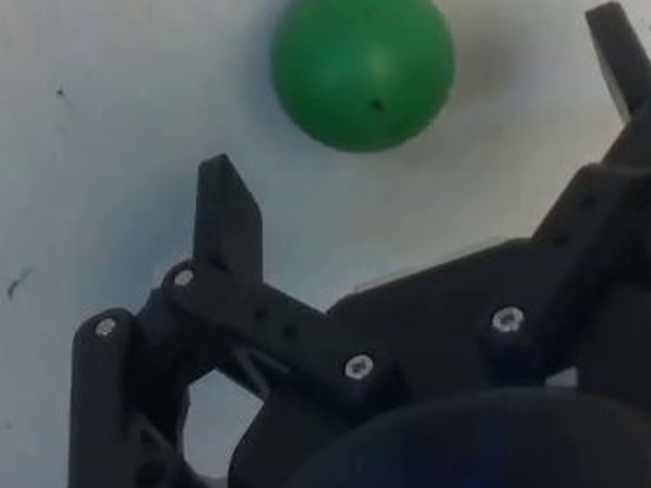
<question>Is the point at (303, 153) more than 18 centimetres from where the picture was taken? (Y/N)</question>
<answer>Y</answer>
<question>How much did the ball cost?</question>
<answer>The photo doesn't show what the ball cost, so I can't tell.</answer>
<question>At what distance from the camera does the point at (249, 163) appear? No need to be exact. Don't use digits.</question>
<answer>Thirty centimetres</answer>
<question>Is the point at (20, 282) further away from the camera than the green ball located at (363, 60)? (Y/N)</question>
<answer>Y</answer>
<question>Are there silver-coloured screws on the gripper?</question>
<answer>Yes, several silver-coloured screws can be seen on the gripper.</answer>
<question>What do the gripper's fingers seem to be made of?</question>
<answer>Black plastic, it seems</answer>
